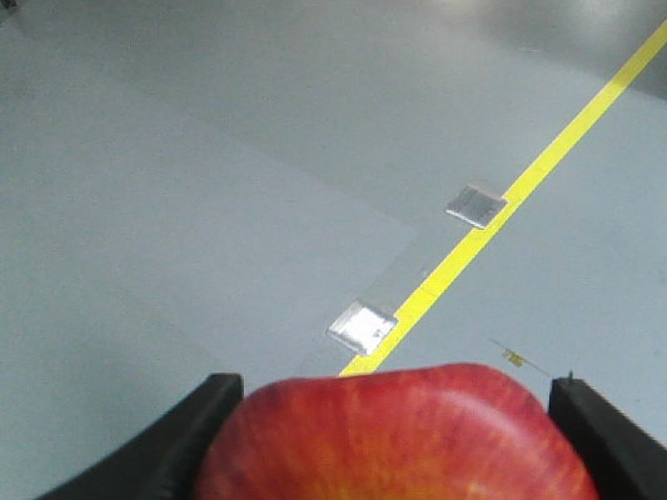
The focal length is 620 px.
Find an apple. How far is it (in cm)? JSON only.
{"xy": [434, 476], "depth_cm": 9.0}
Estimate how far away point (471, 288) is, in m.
1.404
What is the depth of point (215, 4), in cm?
239.4
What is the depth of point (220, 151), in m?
1.797
